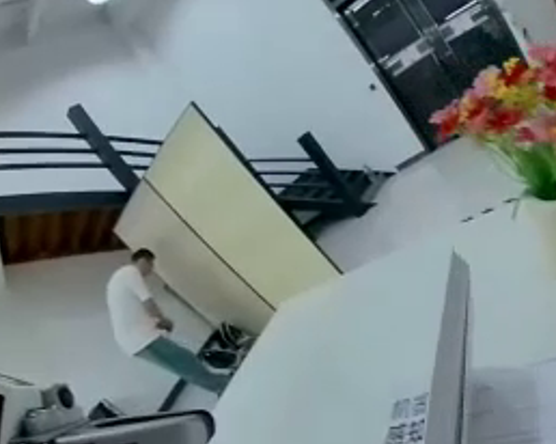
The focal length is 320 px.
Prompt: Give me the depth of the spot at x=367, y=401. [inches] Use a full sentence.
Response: The estimated depth of the spot at x=367, y=401 from the camera is 11.7 in.

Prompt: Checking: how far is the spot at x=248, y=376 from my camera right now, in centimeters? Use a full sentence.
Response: The z-distance from the camera to the spot at x=248, y=376 is 60.6 cm.

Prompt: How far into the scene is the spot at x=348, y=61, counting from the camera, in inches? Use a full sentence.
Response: From where the picture was taken, the spot at x=348, y=61 is about 191.7 in away.

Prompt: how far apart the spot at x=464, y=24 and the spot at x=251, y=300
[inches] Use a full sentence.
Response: The segment joining the spot at x=464, y=24 and the spot at x=251, y=300 has a length of 174.9 in.

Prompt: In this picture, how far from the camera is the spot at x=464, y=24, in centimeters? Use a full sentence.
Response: The spot at x=464, y=24 lies at roughly 379.7 cm from the camera.

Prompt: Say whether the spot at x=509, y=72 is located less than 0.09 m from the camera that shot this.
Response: No.

